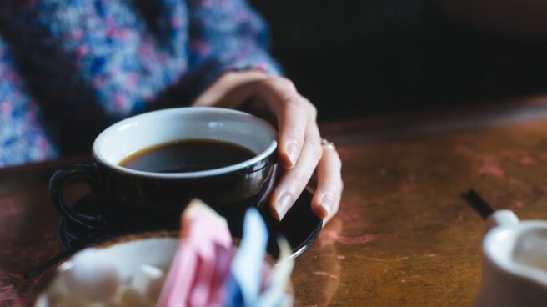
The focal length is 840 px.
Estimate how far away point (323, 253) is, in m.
0.507
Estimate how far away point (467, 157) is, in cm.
63.3
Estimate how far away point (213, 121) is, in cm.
51.9
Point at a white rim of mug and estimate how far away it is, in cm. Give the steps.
Pixel: (188, 173)
Opposite edges: (92, 150), (276, 140)
Size in the image = √((276 - 92)² + (150 - 140)²) = 184 px
Actual size ≈ 10.2 cm
Distance from the camera = focal length × actual size / size in the image = 840 × 10.2 / 184 = 46.6 cm
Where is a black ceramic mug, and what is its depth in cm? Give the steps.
Pixel: (171, 188)
Opposite edges: (51, 194), (276, 148)
Size in the image = √((276 - 51)² + (194 - 148)²) = 230 px
Actual size ≈ 12.8 cm
Distance from the camera = focal length × actual size / size in the image = 840 × 12.8 / 230 = 46.7 cm
